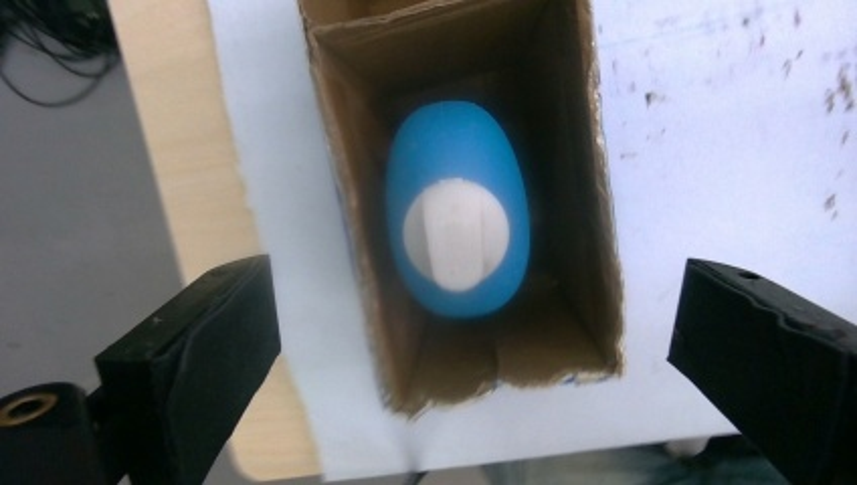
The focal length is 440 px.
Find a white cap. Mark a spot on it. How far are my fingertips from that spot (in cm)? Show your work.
Where the fingertips would meet: pixel (466, 272), depth ≈ 11.4 cm
White cap: pixel (455, 221), depth ≈ 12.6 cm
Forward = object depth - fingertip depth = 12.6 - 11.4 = 1.2 cm
Right of the fingertips ≈ -0.2 cm
Down from the fingertips ≈ -1.4 cm
Distance = sqrt(forward^2 + right^2 + down^2) = sqrt(1.2^2 + (-0.2)^2 + (-1.4)^2) = 1.9 cm
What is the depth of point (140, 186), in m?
1.039
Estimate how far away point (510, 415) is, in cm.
34.7
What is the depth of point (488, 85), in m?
0.307
